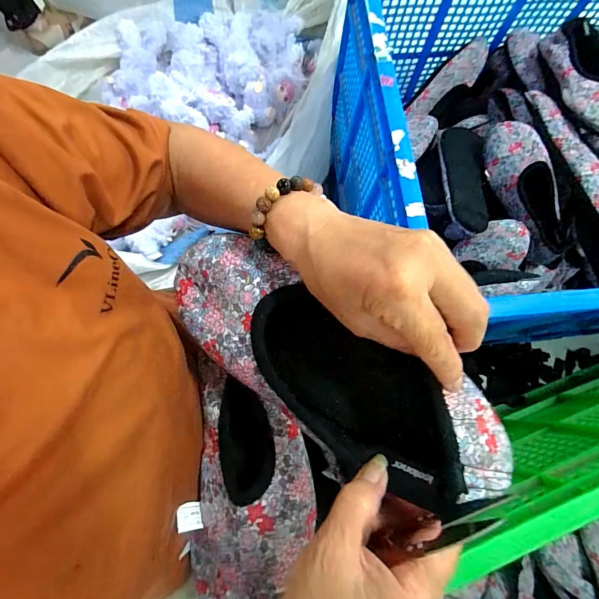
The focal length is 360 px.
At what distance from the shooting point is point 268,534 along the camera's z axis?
256 millimetres

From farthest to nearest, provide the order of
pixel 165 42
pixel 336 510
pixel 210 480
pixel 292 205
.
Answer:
pixel 165 42 > pixel 210 480 > pixel 292 205 > pixel 336 510

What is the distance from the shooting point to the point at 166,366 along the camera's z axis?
26.7 cm

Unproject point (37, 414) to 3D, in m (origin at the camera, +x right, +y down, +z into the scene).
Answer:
(-0.135, 0.060, 0.185)

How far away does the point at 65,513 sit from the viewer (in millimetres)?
193

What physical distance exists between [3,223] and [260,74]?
889 mm

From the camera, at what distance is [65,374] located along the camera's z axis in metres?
0.20

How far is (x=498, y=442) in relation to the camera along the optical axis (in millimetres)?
215

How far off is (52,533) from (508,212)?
2.534ft

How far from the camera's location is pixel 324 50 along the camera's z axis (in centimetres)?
92.2

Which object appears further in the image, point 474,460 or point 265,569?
point 265,569

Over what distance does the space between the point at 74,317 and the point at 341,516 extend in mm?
187

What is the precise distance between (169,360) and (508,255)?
0.63 metres

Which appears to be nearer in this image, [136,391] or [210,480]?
[136,391]

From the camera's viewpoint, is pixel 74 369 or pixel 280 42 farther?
pixel 280 42

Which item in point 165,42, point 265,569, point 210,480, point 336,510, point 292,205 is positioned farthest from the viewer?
point 165,42

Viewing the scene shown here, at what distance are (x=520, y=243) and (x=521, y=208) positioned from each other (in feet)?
0.24

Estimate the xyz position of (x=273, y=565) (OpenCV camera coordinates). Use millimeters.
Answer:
(-19, 189, 253)

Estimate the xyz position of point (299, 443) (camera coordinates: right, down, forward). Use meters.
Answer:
(0.000, 0.120, 0.297)

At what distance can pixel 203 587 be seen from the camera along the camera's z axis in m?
0.34

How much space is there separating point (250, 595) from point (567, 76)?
876 mm

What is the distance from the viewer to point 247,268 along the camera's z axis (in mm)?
254

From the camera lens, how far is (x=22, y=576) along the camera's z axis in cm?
17.0
